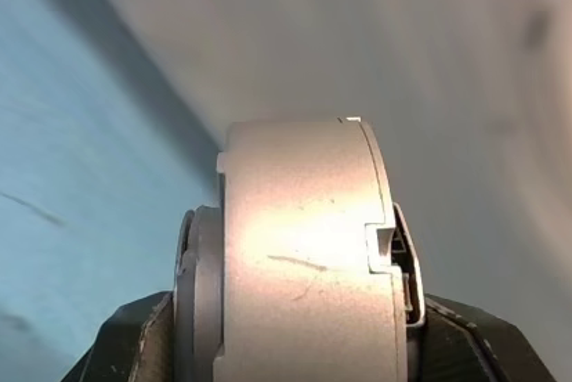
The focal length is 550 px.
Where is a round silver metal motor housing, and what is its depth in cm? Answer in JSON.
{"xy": [299, 296], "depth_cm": 8.3}
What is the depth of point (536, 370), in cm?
7.1
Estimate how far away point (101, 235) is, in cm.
29.8
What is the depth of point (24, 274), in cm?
22.4
